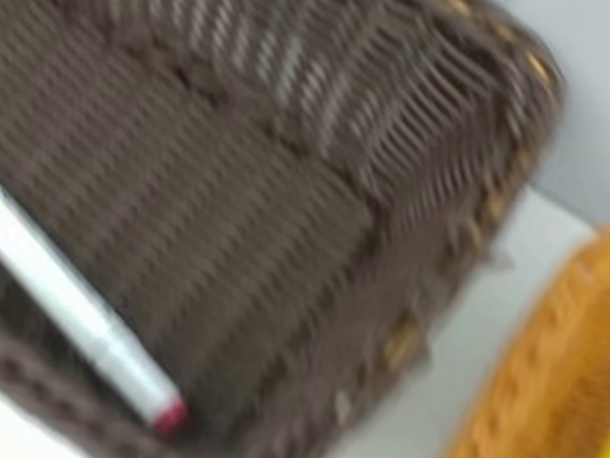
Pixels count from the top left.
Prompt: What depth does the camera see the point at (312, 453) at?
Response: approximately 29 cm

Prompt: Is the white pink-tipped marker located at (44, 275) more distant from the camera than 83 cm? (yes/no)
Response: no

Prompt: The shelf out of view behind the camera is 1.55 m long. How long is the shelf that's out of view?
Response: The shelf is 1.55 m long.

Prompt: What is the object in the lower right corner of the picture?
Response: It looks like part of an orange woven basket.

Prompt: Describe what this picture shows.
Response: A white marker with a pink tip lies in a dark brown woven basket, with part of an orange basket beside it on a pale surface.

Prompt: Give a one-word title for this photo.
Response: Baskets

